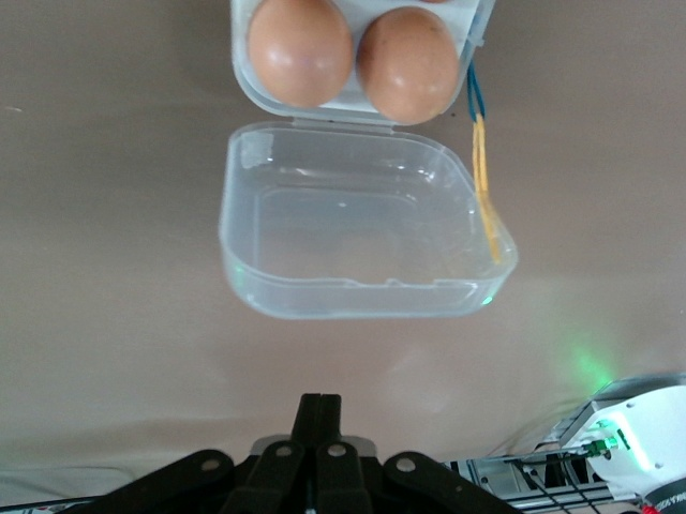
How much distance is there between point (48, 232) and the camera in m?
0.256

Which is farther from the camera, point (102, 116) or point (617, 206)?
point (617, 206)

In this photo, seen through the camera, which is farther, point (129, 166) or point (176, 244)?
point (176, 244)

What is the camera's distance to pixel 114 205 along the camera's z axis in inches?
9.81

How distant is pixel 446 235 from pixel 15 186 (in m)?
0.239

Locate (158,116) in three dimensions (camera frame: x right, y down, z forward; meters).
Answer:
(-0.098, -0.075, 0.214)

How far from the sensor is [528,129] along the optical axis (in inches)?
9.94

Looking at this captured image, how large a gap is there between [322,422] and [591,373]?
0.535m

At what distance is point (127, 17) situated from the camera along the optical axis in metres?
0.180

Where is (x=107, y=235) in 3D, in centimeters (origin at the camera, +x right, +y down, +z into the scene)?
(-15.3, -1.7, 26.5)

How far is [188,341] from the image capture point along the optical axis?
1.185 ft

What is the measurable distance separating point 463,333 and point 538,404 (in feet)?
0.905

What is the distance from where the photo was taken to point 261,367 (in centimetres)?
41.1

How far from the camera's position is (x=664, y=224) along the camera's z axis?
33.9cm

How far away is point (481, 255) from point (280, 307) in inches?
3.86

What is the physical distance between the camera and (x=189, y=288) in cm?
31.2

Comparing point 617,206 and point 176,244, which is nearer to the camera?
point 176,244
